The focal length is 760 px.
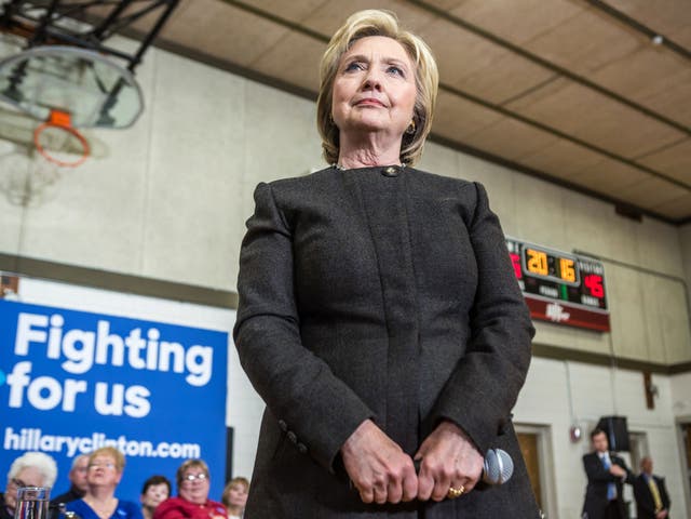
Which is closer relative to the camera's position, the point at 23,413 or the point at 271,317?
the point at 271,317

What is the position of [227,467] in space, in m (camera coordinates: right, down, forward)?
(-1.00, 1.75, 6.39)

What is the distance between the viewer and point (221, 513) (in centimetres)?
496

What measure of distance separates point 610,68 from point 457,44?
5.53 feet

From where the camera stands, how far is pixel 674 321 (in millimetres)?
11211

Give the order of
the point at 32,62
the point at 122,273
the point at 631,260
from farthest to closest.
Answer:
1. the point at 631,260
2. the point at 122,273
3. the point at 32,62

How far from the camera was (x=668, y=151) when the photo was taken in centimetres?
951

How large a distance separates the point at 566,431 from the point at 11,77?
23.5ft

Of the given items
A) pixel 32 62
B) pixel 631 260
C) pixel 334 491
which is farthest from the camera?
pixel 631 260

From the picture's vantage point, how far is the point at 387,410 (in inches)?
38.0

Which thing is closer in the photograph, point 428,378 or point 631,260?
point 428,378

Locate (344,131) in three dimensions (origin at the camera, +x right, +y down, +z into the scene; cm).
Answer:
(0, -21, 126)

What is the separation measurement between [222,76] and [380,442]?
6962 millimetres

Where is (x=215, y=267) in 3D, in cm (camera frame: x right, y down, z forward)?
(-118, 7, 687)

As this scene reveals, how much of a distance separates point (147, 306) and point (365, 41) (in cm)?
538

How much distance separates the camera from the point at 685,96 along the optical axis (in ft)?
27.1

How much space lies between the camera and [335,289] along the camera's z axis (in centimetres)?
104

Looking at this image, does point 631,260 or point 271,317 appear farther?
point 631,260

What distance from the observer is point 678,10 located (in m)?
6.74

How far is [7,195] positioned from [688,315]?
31.9 feet

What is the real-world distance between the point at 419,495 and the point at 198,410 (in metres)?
5.70

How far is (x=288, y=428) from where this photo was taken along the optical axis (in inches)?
37.2

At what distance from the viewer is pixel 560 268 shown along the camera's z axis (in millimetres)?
9188
